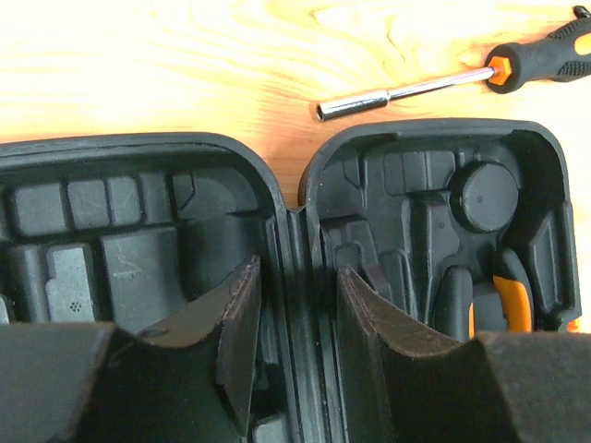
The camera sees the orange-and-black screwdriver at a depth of 0.186 meters.
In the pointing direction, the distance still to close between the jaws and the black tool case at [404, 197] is 0.046 meters.
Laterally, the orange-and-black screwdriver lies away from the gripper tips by 0.133 meters right.
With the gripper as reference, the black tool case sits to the right.
